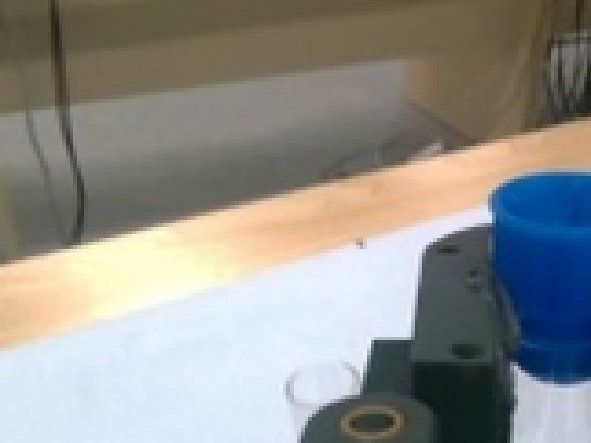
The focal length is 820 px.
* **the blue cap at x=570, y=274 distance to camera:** 0.09m.
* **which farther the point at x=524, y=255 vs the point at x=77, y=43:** The point at x=77, y=43.
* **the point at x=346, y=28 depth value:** 1.67m.
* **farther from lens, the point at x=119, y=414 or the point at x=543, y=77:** The point at x=543, y=77.
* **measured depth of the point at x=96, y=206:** 1.88m.
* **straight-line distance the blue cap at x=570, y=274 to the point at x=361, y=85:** 2.45m.
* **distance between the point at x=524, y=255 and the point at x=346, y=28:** 1.63m.
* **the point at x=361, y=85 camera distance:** 2.50m.
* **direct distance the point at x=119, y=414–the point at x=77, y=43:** 1.27m.
